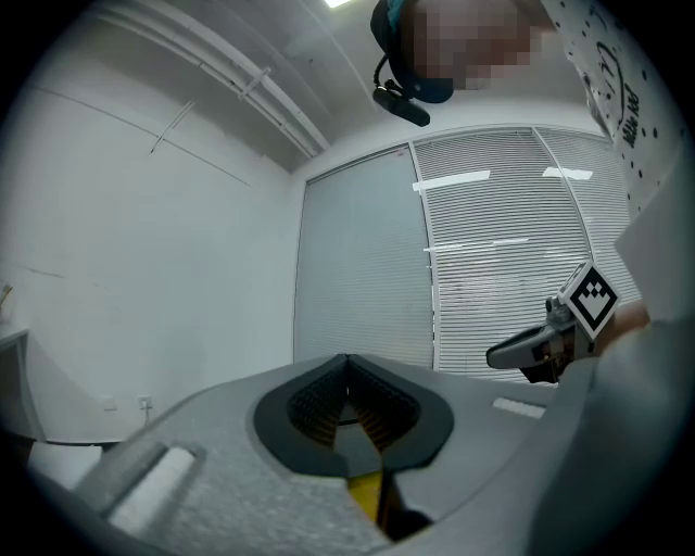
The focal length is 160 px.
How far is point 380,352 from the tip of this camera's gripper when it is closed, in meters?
0.99

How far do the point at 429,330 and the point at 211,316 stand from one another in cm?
145.9

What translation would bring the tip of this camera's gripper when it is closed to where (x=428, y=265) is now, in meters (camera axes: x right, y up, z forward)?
(0.488, 0.124, 0.825)

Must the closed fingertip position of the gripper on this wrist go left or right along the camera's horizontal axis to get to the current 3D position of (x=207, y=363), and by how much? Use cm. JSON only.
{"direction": "left", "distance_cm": 99.9}

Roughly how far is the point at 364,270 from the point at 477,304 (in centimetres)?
73.5

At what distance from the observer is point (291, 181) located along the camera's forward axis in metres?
1.78

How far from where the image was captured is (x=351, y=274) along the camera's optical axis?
118.0 centimetres

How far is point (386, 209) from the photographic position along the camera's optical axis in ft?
3.74

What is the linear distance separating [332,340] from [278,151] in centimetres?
223.8

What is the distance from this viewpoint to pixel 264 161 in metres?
1.49

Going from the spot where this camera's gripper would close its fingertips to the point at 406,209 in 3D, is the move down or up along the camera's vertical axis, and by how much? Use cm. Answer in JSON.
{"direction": "up", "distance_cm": 53.1}

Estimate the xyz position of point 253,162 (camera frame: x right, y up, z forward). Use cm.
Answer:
(-97.0, 119.6, 136.4)

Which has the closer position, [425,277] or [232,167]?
[425,277]

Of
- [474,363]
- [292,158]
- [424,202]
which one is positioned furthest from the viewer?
[292,158]

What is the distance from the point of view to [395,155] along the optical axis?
118.5cm

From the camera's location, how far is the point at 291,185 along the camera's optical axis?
176.5 cm

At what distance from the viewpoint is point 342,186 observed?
1.39 m

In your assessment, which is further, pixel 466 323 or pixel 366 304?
pixel 366 304

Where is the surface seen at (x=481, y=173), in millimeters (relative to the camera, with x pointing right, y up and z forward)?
(932, 721, 830)

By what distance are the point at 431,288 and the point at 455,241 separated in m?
0.33

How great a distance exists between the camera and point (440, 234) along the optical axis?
3.045ft

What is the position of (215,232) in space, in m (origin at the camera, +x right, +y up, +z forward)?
(-1.019, 0.343, 1.052)

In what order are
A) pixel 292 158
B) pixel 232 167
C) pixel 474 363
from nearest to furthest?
pixel 474 363 → pixel 232 167 → pixel 292 158

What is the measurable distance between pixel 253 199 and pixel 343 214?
0.89m

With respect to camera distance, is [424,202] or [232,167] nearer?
[424,202]

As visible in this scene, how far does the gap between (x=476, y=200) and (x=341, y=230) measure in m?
0.99

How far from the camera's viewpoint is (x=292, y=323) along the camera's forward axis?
1.35 meters
